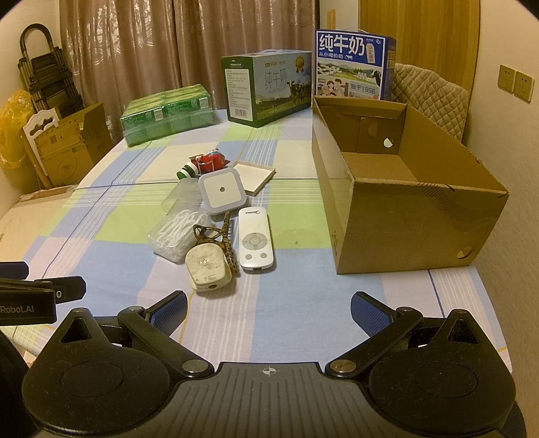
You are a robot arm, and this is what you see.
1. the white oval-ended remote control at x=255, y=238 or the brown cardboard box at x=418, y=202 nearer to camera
brown cardboard box
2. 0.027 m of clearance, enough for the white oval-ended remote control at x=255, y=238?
No.
